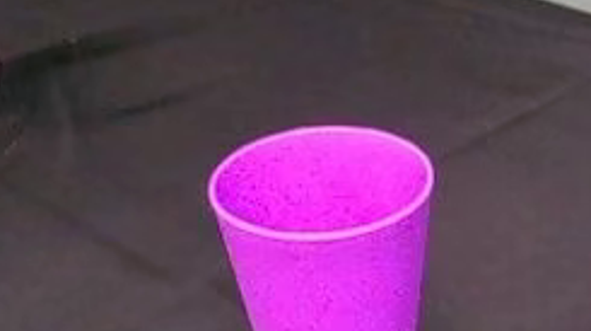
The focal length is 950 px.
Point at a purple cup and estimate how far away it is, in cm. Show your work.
Pixel: (322, 208)
Edge pixels: (247, 307), (426, 248)
Size in pixels = sqrt((426 - 247)^2 + (307 - 248)^2) = 188 px
Physical size ≈ 5.4 cm
Depth = focal length * physical size / size in pixels = 950 * 5.4 / 188 = 27.3 cm
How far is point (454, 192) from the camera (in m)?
0.423
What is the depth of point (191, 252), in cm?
39.0
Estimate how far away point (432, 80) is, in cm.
52.1
